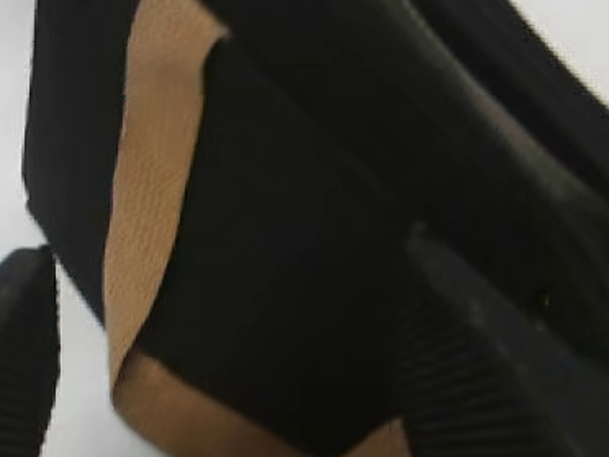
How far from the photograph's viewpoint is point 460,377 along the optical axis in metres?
0.099

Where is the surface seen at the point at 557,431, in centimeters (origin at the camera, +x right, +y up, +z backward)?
(2.3, -1.8, -7.8)

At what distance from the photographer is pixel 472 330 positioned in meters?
0.096

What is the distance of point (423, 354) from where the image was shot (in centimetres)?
11.0

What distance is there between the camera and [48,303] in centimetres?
11.0

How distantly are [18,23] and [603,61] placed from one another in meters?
0.314

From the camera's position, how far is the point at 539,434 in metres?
0.078

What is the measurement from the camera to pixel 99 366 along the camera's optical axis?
31.9 centimetres

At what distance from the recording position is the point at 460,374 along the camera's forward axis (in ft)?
0.323

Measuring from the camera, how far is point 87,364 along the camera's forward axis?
0.319 metres

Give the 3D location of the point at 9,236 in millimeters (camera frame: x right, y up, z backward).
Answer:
(-127, -4, -339)

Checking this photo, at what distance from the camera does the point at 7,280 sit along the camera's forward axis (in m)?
0.101

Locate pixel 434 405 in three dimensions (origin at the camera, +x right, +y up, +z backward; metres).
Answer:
(0.016, -0.022, -0.108)
